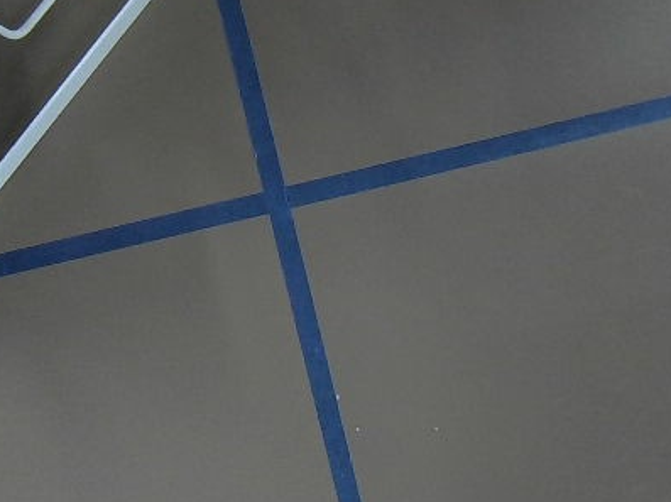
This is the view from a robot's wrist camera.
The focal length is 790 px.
[request] Estimate the distance from the camera to the spot at (196, 266). I need it in inches. Round it. Digits only.
[reply] 14
[request] Estimate the distance from the camera to the spot at (479, 337). I need it in inches. Round it. Digits only.
[reply] 14
[request] Estimate the distance from the camera to the spot at (54, 403). I need it in inches. Round it. Digits only.
[reply] 13
[request] Estimate the distance from the camera to the spot at (161, 279). I need it in inches. Round it. Digits only.
[reply] 14
[request] Estimate the distance from the camera to the spot at (414, 185). I need it in inches. Round it. Digits only.
[reply] 14
[request] Estimate the distance from the camera to the spot at (274, 245). I need it in inches. Round it. Digits only.
[reply] 14
[request] From the camera, how far is the spot at (65, 2) (inches)? Round it. Digits only.
[reply] 14
